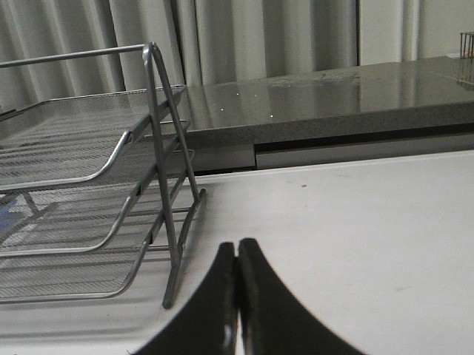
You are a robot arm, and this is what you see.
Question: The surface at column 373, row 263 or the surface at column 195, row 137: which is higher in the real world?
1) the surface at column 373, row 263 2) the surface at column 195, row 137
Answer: 2)

